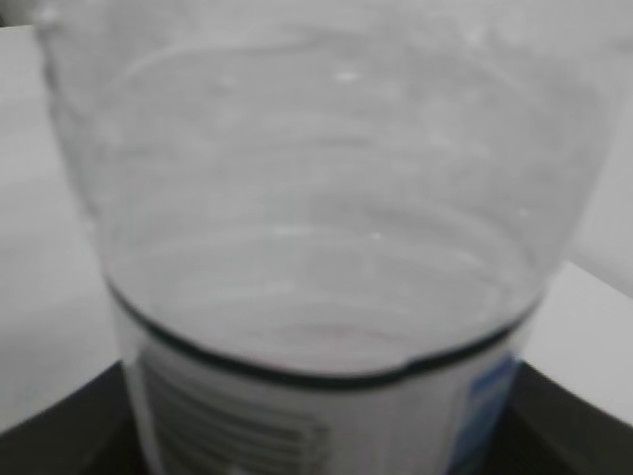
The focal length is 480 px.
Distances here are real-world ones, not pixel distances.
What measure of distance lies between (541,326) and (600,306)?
0.207 feet

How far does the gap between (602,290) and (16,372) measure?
41.7 cm

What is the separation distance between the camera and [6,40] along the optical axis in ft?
2.37

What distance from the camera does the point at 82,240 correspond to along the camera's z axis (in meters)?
0.37

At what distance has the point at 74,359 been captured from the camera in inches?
11.14

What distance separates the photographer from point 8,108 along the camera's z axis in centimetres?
54.5

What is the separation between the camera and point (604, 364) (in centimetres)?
32.8

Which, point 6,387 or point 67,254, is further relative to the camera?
point 67,254

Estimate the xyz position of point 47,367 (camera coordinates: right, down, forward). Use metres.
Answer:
(-0.153, 0.084, 0.277)

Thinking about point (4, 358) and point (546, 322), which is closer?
point (4, 358)

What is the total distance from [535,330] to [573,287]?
0.07 metres

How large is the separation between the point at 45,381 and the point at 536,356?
30.2 cm

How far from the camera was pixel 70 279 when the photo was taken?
0.34m

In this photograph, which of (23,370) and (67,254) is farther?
(67,254)

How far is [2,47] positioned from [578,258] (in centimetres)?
78.1

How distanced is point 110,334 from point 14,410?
2.47 inches

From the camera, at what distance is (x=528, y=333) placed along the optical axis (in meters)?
0.34

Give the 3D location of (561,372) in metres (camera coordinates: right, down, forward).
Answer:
(0.158, 0.100, 0.319)

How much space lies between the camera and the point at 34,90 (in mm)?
589

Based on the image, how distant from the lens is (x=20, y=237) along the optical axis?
37.1cm

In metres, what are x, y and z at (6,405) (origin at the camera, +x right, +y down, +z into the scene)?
(-0.164, 0.097, 0.256)
